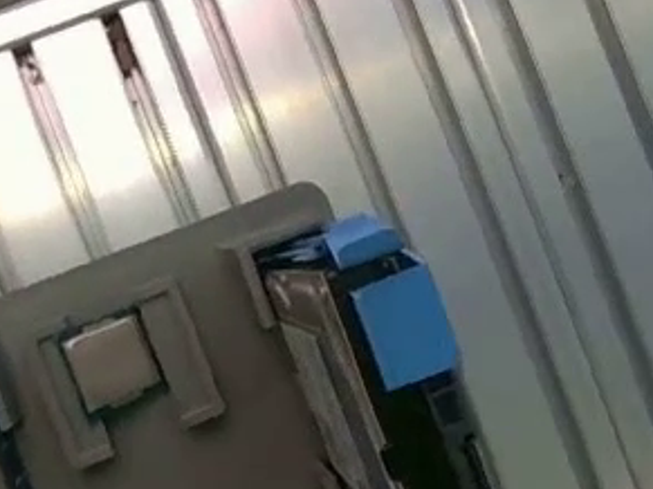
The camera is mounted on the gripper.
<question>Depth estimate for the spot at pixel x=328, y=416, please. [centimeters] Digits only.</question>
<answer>29.6</answer>
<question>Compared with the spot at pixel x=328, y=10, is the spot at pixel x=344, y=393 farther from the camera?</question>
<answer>nope</answer>
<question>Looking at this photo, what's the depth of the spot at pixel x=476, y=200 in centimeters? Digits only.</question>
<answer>39.7</answer>
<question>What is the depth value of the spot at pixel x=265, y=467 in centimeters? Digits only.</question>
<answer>36.3</answer>
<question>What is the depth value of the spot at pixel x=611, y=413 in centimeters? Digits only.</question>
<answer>40.3</answer>
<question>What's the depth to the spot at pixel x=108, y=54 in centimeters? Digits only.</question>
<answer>36.6</answer>
